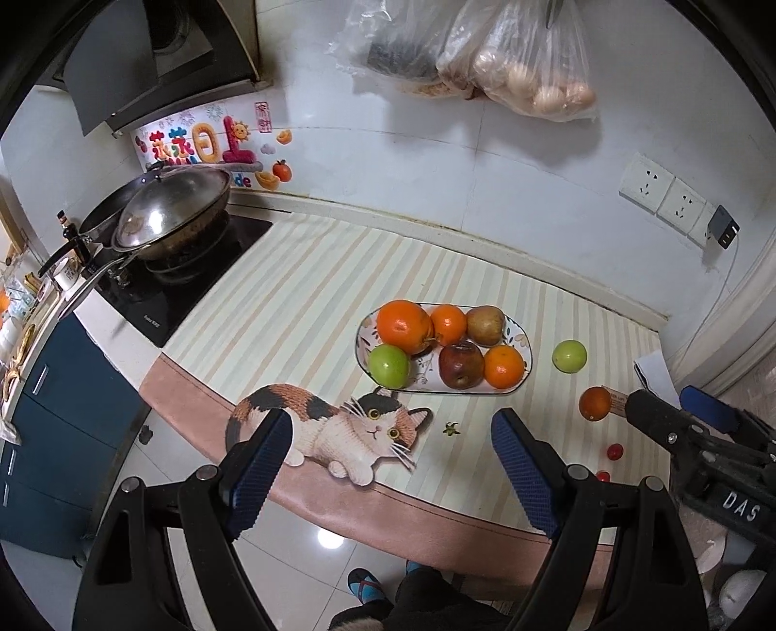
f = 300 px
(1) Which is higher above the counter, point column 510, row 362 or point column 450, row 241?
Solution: Point column 510, row 362
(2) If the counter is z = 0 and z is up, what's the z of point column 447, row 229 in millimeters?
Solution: 43mm
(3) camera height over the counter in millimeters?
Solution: 400mm
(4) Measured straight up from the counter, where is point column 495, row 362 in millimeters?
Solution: 54mm
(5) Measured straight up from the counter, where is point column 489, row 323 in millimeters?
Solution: 64mm
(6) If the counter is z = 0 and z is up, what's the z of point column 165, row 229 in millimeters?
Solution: 156mm
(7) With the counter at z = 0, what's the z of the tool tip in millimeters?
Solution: 274mm
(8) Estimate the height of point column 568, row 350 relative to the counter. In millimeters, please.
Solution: 44mm
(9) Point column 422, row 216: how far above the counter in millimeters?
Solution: 55mm
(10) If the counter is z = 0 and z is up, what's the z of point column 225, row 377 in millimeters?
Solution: 0mm
